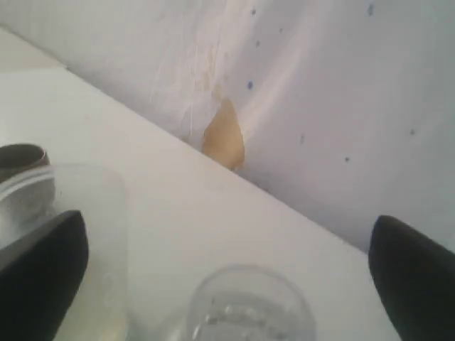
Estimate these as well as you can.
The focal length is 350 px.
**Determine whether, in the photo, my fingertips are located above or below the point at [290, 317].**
above

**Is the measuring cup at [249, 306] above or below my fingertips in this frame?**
below

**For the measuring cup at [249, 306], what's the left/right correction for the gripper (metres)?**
0.025 metres right

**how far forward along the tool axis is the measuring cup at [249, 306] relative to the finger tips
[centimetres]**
about 18.6 centimetres

